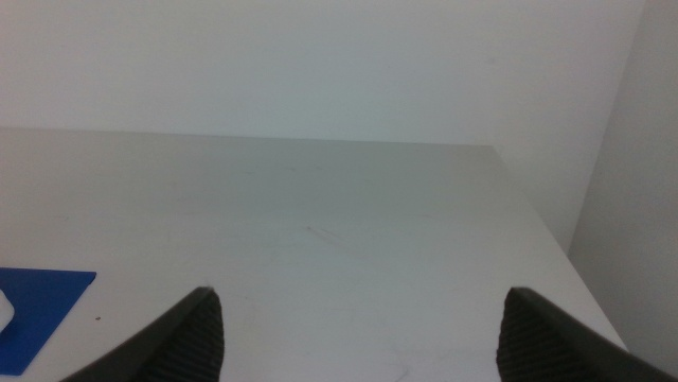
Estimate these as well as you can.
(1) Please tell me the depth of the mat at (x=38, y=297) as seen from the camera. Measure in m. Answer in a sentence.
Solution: The depth is 0.36 metres.
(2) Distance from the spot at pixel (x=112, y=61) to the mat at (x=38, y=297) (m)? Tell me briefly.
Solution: About 0.35 metres, straight-line.
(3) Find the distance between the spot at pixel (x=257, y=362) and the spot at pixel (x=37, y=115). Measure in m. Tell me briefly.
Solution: ~0.52 metres
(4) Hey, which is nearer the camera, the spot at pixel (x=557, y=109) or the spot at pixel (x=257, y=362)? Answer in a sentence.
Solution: It's the spot at pixel (x=257, y=362).
